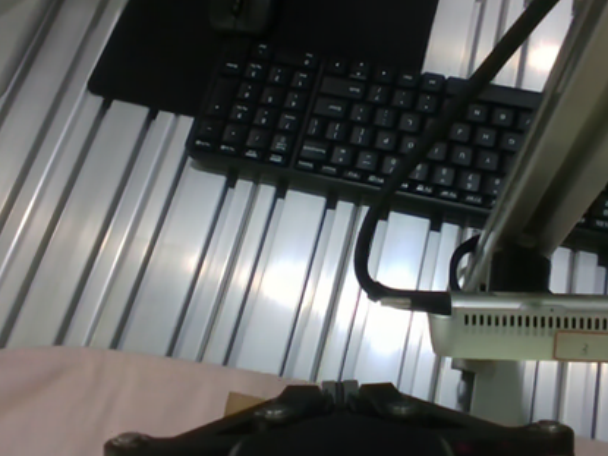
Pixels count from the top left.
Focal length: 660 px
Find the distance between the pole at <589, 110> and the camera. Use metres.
0.203
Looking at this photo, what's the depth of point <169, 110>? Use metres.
0.539
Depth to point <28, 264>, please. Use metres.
0.504
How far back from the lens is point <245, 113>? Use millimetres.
506
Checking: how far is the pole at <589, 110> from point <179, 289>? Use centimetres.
34.4
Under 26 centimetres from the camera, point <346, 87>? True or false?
False.
